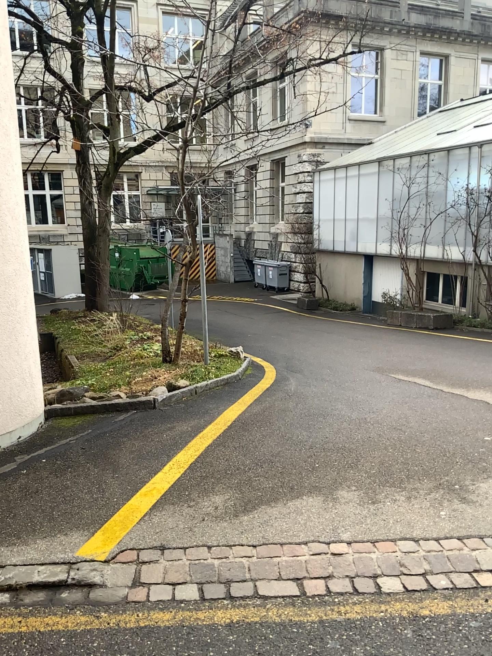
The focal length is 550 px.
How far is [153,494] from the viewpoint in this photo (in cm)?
321

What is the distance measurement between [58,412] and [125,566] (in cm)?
254

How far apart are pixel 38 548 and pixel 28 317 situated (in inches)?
82.0

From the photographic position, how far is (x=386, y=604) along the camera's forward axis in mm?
2334

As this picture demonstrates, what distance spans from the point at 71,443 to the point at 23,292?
1227 millimetres

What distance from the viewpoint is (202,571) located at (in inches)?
99.1

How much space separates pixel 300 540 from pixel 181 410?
237 cm

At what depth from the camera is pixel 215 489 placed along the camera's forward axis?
3.31m

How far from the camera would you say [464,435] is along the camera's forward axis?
4.31 meters

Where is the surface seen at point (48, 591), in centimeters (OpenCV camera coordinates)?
(-86, 119, 239)

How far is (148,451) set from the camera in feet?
12.8

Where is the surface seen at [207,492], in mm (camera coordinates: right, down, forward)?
(-224, 1027, 3268)

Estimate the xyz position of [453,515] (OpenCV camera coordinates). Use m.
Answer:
(1.15, 1.07, 3.00)

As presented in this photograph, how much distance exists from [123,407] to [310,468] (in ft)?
6.79

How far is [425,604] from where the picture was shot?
2338mm

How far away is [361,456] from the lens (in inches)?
152

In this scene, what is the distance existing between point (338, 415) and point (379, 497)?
1702 mm

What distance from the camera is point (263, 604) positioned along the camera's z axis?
2.31 m
